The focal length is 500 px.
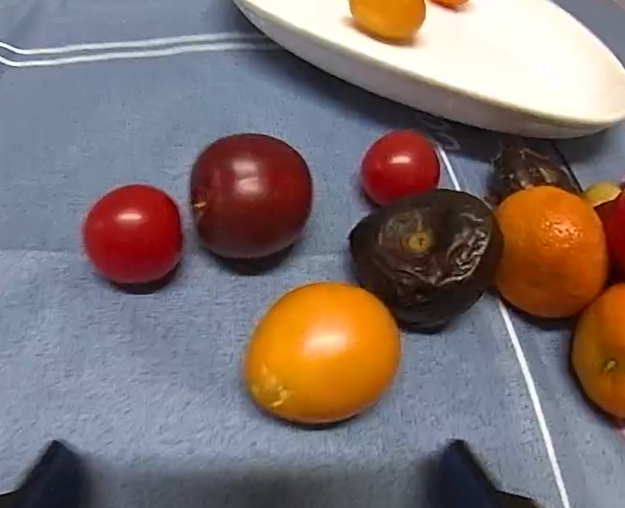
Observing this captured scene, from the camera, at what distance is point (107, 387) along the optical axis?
124mm

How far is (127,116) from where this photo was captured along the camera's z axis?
0.198m

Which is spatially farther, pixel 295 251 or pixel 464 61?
pixel 464 61

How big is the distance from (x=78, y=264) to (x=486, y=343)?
0.134m

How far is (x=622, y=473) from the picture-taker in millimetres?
129

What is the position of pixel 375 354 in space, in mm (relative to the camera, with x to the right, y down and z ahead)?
(15, 23, 115)

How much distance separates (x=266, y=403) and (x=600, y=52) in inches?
12.72

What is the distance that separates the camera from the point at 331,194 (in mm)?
183

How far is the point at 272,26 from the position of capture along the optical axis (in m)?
0.204

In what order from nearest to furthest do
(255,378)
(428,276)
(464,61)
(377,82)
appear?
(255,378) < (428,276) < (377,82) < (464,61)

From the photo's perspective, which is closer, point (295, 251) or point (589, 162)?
point (295, 251)

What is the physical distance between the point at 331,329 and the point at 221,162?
60 mm

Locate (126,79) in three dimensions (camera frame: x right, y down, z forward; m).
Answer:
(-0.086, -0.085, 0.216)

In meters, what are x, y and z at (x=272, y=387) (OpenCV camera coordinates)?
(-0.009, 0.031, 0.112)

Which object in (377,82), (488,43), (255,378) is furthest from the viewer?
(488,43)

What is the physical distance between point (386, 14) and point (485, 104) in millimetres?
92

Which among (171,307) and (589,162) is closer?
(171,307)

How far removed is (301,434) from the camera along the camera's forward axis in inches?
4.92

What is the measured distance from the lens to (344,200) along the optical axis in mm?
183

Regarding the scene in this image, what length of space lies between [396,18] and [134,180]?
163mm

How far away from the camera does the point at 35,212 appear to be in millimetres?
159

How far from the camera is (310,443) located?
0.406 ft

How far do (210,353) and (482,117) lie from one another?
0.144m
